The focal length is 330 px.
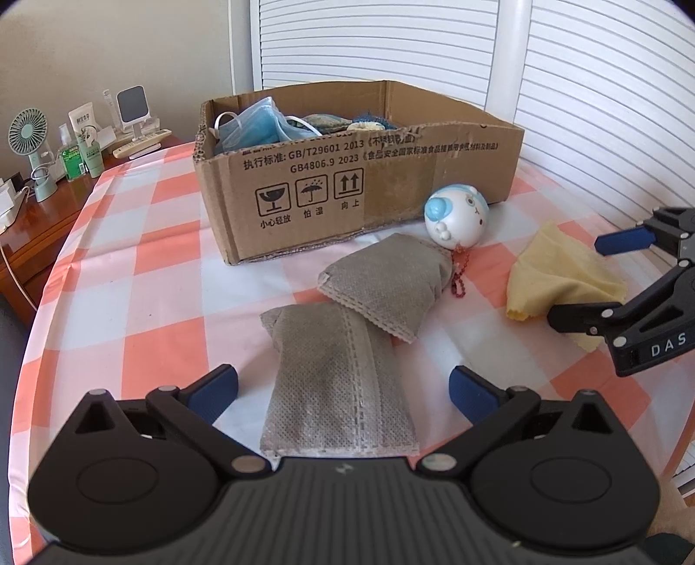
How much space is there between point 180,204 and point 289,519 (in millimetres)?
286

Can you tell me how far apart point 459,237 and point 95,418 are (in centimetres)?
20.3

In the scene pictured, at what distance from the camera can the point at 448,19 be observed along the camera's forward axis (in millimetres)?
361

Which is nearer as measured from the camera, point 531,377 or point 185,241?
point 531,377

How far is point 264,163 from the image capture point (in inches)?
6.32

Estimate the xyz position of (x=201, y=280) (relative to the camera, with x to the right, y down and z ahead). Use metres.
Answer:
(-0.091, -0.006, 0.194)

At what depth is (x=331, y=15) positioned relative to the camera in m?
0.506

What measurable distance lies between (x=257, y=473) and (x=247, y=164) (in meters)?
0.148

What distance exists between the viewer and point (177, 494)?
0.144ft

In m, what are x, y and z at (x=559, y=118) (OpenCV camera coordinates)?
(0.297, -0.236, 0.327)

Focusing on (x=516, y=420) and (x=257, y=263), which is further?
(x=257, y=263)

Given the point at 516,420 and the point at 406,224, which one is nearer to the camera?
the point at 516,420

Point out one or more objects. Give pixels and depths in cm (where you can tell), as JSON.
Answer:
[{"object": "checked tablecloth", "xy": [143, 278], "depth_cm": 19.3}, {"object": "round blue-and-white toy", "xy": [456, 215], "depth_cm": 18.8}, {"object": "cardboard box", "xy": [304, 196], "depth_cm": 18.5}, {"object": "small green fan", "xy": [31, 144]}, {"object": "wooden side table", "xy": [39, 230]}]

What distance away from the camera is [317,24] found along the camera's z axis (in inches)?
21.42

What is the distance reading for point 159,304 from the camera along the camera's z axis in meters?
0.179

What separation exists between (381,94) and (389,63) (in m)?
0.198

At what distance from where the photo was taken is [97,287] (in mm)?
186

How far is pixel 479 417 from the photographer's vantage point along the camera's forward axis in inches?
3.96
